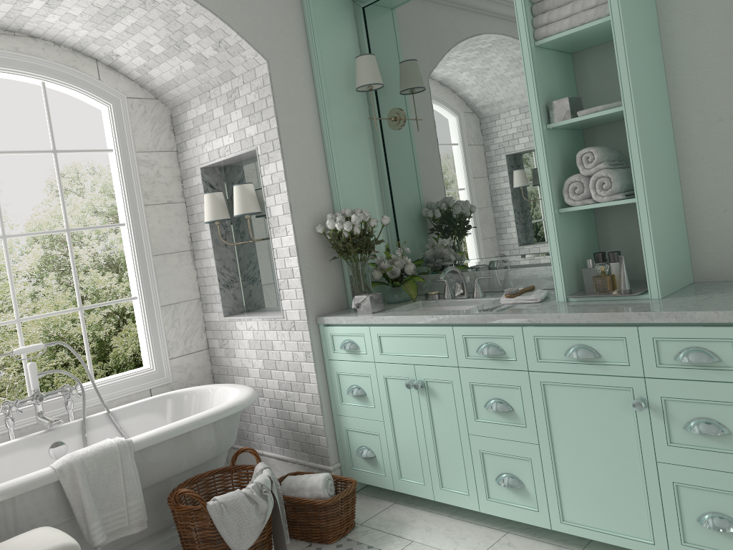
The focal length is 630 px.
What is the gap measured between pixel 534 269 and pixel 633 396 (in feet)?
3.79

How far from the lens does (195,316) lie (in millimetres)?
4726

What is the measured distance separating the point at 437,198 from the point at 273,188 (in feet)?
3.45

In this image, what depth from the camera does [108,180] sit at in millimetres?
9549

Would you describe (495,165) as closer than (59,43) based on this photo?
Yes

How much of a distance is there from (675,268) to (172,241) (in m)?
3.33

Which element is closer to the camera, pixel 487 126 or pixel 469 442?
pixel 469 442

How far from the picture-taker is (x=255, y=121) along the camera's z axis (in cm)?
404

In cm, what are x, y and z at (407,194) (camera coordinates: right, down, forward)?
(28, -36, 427)

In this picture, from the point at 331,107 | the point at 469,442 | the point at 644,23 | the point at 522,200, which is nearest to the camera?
the point at 644,23

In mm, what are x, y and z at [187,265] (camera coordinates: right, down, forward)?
(-1328, 127, 4717)

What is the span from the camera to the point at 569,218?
319cm

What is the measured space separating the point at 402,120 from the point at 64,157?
674 cm

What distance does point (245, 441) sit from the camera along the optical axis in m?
4.59

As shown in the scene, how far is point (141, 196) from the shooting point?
4504mm

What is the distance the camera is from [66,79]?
4.20 m

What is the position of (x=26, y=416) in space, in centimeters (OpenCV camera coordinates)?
(-207, 102, 386)

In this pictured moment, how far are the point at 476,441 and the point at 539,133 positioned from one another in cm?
157

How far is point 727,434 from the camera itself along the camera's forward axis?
7.87 ft

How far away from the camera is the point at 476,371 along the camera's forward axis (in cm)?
317

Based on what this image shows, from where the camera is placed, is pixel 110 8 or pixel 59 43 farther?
pixel 59 43

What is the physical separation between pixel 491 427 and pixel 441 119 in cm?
191

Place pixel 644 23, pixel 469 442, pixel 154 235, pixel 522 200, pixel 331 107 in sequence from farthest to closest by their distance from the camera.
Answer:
pixel 154 235 → pixel 331 107 → pixel 522 200 → pixel 469 442 → pixel 644 23
